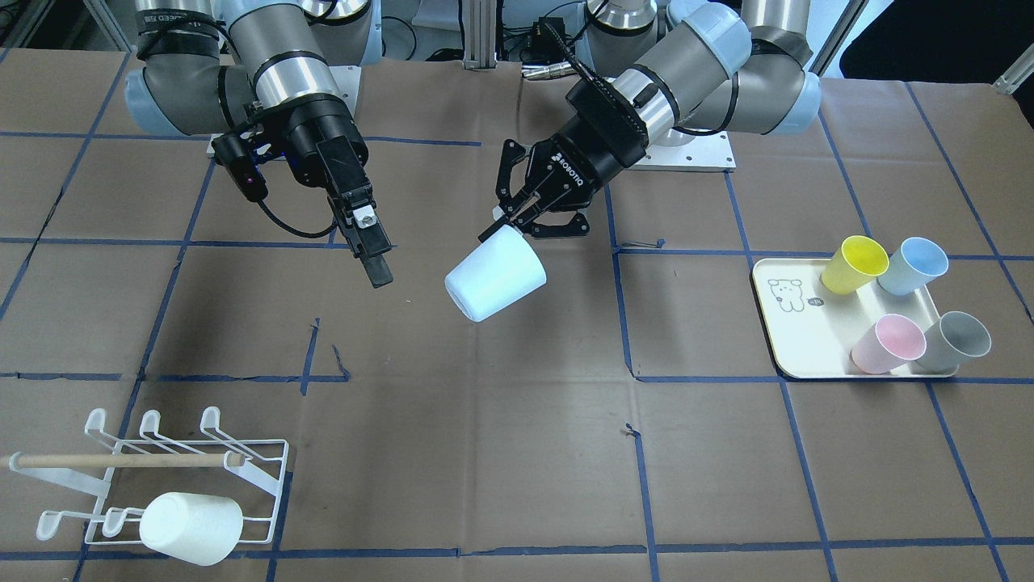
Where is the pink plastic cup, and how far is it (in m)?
(894, 342), 0.876 m
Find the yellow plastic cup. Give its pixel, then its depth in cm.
(861, 260), 93.8 cm
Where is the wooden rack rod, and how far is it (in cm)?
(226, 458), 60.7 cm
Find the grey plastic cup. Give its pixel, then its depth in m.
(959, 335), 0.876 m
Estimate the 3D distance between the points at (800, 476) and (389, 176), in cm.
83.5
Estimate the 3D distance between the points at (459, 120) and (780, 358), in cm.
73.0
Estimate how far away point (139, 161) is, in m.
1.04
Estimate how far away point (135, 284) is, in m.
0.91
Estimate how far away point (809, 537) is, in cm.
76.6
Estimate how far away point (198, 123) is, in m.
0.64
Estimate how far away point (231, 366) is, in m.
0.85
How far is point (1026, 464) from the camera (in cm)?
83.2
